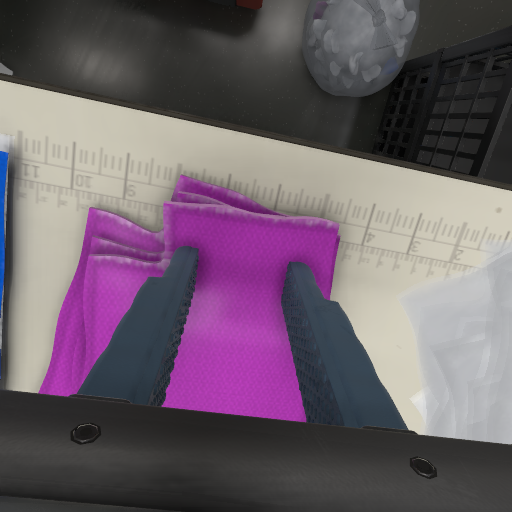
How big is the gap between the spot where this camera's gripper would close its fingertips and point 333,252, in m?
0.050

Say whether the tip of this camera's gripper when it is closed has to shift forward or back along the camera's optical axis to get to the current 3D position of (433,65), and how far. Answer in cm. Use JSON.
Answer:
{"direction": "forward", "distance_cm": 48.6}

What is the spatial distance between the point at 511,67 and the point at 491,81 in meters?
0.230

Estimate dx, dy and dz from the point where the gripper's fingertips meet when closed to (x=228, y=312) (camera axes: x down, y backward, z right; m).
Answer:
(0.019, -0.002, -0.007)

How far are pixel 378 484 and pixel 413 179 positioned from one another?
0.170 m

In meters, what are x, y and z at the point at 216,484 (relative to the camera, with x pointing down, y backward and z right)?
(0.035, -0.061, -0.006)

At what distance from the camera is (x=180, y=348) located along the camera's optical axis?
214 millimetres

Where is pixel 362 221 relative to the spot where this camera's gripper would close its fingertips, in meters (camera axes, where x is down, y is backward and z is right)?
(-0.028, -0.003, 0.064)

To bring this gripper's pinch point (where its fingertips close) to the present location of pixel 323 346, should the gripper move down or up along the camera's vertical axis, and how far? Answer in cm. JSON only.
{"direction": "down", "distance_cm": 1.9}

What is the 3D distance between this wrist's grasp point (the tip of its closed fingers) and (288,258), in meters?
0.026

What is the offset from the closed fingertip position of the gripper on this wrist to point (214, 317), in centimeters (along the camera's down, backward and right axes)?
(2.2, -0.3, -1.4)

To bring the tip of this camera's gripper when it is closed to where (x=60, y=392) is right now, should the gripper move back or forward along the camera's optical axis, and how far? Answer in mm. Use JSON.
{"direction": "forward", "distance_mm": 25}

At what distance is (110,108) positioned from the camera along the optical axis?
18.9 cm

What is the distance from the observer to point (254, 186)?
0.666ft

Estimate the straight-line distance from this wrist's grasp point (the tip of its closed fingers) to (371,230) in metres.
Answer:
0.073

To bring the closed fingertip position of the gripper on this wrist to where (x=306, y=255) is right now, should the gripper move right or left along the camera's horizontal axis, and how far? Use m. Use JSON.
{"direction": "right", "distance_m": 0.034}

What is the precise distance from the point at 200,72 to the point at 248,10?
159 mm

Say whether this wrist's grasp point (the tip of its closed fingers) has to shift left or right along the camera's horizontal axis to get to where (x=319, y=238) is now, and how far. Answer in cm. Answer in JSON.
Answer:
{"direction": "right", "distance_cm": 4.0}

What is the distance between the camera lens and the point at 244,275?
0.205 meters

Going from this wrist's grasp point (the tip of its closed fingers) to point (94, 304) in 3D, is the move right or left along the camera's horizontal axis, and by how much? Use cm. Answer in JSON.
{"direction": "left", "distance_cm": 7.4}
